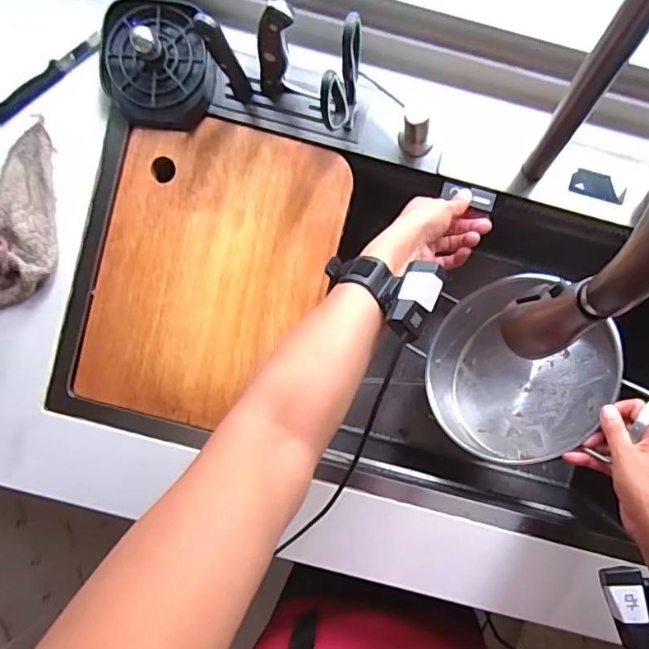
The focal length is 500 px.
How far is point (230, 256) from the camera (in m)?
0.575
